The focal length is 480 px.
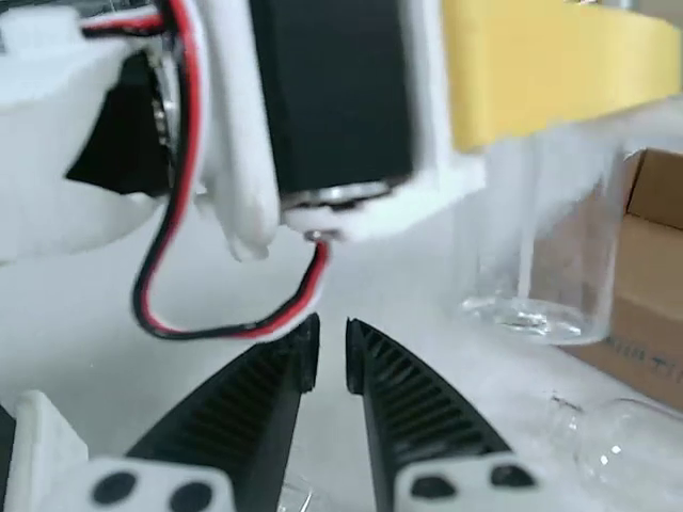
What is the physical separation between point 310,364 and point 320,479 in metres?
0.121

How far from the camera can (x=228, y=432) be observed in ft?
0.296

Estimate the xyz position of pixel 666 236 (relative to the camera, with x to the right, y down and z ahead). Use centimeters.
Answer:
(23.6, -1.5, 36.2)

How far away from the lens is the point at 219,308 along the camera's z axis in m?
0.316

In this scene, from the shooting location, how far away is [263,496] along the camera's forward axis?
0.292 feet

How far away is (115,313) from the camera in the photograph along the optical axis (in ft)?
1.038

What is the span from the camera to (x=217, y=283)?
33.4cm

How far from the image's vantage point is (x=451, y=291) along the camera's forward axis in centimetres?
31.7

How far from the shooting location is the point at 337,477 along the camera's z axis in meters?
0.223

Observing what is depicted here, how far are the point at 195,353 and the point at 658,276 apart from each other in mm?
303

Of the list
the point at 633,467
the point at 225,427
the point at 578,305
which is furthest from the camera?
the point at 578,305

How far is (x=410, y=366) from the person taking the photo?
4.43 inches

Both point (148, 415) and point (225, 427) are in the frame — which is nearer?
point (225, 427)

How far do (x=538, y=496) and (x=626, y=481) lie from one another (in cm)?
18.3

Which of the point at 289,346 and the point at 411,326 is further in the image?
the point at 411,326

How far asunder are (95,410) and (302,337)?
194 mm

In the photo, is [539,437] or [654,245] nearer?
[539,437]

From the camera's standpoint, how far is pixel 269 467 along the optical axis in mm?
94

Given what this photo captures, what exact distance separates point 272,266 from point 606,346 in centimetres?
21.7

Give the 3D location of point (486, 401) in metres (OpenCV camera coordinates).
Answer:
(0.070, 0.075, 0.251)

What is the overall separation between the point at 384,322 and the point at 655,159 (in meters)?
0.266

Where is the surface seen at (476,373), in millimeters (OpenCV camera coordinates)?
(69, 65, 265)

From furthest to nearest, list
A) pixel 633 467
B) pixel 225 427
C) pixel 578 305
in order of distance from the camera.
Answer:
pixel 578 305 > pixel 633 467 > pixel 225 427
